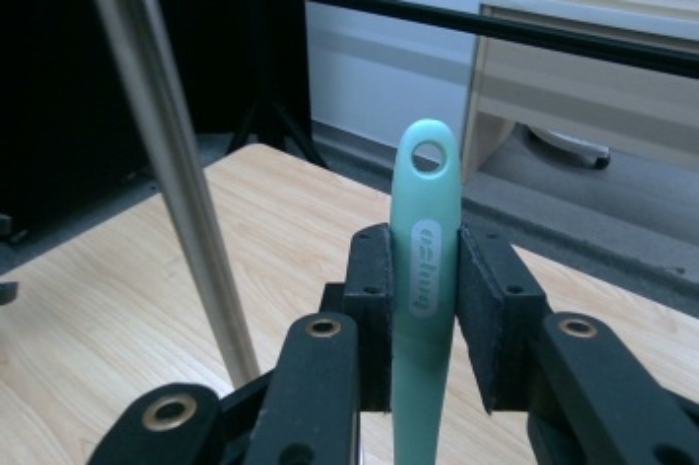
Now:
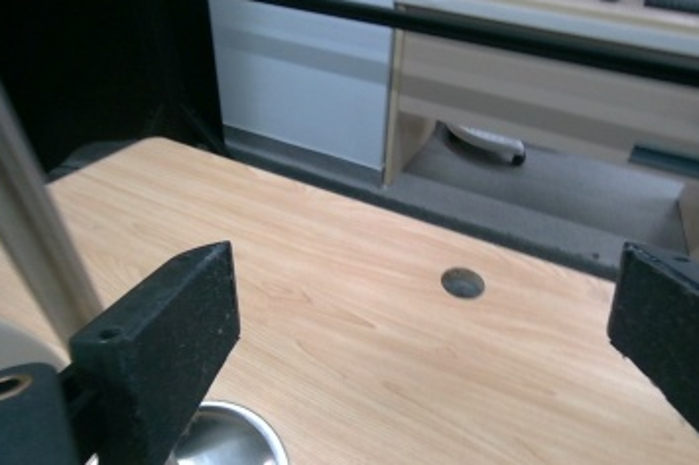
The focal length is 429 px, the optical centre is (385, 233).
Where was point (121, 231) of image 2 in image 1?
[229, 230]
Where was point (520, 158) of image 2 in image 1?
[604, 162]
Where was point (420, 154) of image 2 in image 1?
[497, 153]
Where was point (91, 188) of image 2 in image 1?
hidden
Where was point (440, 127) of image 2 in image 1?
[519, 127]
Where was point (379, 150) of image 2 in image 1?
[456, 148]
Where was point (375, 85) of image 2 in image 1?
[455, 85]
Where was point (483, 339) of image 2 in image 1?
hidden
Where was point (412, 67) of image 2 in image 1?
[495, 69]
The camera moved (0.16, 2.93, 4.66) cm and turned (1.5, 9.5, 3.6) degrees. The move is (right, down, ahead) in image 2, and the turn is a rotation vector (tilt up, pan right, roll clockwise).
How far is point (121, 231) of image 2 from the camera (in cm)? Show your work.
In image 1: (229, 230)
Lens distortion: small
Corrected for the turn = (229, 230) rotated by (-1.5, -9.5, -3.6) degrees = (143, 254)
Shift in y = 254 − 231 = 23 px
Pixels from centre = 254 − 233 = 21 px
Depth = (focal length × move down − pixels from centre × move ahead) / shift = (429 × 2.93 − 21 × 4.66) / 23 = (1256.97 − 97.86) / 23 = 1159.11 / 23 = 50.4 cm
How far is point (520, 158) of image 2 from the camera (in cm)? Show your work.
In image 1: (604, 162)
Lens distortion: small
Corrected for the turn = (604, 162) rotated by (-1.5, -9.5, -3.6) degrees = (516, 167)
Shift in y = 167 − 158 = 9 px, too small to triangulate
Depth by eye ≈ 189.0 cm
